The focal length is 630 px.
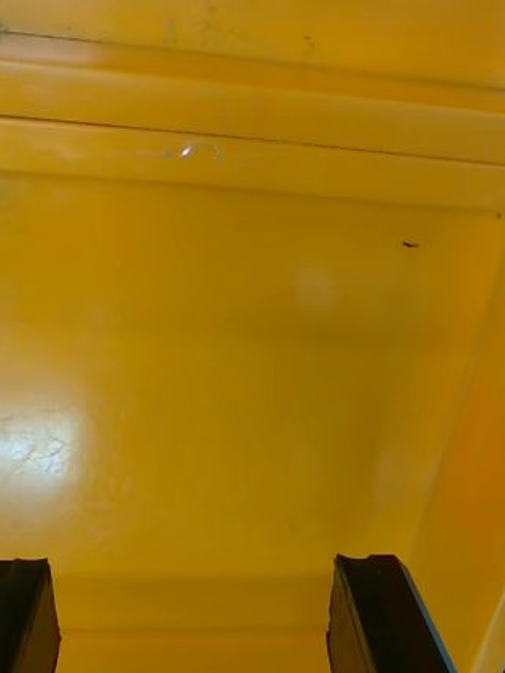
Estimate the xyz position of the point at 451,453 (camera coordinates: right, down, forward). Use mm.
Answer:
(100, 58, 332)

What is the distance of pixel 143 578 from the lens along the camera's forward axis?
1.130 feet

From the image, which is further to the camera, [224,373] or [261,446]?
[261,446]

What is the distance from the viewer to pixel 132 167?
0.176m

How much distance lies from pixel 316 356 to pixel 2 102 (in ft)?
0.595

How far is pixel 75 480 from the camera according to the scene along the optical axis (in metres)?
0.306

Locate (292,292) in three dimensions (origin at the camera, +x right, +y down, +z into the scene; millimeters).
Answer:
(18, -20, 278)

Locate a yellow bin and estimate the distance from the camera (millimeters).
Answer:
[215,330], 280 millimeters

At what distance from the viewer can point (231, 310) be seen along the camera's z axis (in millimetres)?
277

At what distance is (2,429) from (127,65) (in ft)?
0.573

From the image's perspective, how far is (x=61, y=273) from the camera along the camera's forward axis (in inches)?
10.01

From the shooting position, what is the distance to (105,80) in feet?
0.539

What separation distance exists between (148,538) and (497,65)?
27.4 cm

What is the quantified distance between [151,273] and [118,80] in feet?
0.350

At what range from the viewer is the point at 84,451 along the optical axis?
0.980 ft

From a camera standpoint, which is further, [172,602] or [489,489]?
[172,602]

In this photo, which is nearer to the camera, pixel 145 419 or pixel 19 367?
pixel 19 367

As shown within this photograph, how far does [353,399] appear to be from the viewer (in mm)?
311
